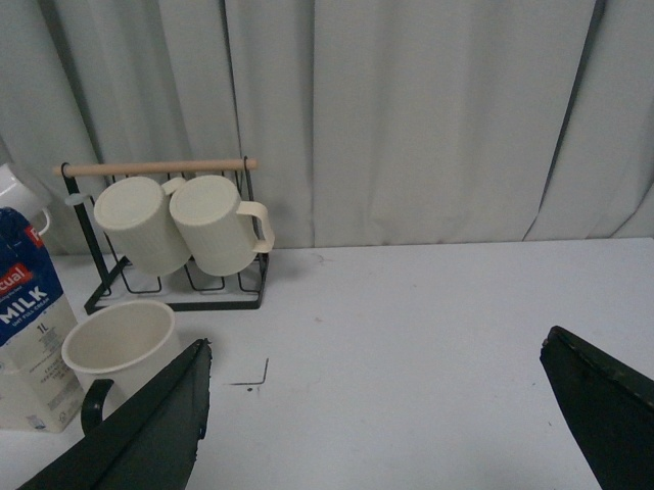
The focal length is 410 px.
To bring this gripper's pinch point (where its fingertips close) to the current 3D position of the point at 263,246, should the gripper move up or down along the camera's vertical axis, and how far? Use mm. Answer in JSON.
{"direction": "up", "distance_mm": 27}

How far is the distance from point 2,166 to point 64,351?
29.5 cm

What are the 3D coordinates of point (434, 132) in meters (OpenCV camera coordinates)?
(0.141, -0.155, 0.535)

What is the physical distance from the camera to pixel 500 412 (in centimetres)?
38.6

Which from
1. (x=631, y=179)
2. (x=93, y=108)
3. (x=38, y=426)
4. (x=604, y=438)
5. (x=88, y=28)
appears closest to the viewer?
(x=604, y=438)

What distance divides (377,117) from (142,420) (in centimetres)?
49.9

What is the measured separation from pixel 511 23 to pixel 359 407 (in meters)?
0.45

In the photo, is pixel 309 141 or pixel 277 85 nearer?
pixel 277 85

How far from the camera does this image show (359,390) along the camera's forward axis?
0.41 meters

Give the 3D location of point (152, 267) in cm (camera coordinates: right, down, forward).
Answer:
(-20.7, 2.2, 48.1)

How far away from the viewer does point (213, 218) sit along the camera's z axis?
0.42m

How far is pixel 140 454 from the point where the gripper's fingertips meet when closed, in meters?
0.05

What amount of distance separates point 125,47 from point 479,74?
418 mm

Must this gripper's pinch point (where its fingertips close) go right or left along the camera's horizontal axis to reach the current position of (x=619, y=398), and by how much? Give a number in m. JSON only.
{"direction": "right", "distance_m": 0.047}

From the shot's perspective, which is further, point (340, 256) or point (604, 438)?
point (340, 256)

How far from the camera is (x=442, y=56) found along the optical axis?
1.574 ft

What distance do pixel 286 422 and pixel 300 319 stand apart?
0.15 metres

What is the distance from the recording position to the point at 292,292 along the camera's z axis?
560 mm

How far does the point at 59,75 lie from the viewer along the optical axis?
48.7cm

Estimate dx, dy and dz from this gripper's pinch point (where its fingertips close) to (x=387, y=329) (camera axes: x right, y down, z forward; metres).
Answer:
(0.065, 0.074, 0.392)

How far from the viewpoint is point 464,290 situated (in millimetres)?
557

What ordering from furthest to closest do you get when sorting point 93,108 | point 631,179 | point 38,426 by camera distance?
1. point 631,179
2. point 93,108
3. point 38,426

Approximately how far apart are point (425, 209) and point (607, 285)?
0.887 feet

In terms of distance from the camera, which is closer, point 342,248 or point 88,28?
point 88,28

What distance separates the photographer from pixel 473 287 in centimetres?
56.4

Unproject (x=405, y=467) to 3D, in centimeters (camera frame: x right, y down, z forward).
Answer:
(6.6, 18.4, 34.2)

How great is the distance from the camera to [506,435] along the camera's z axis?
36.6 cm
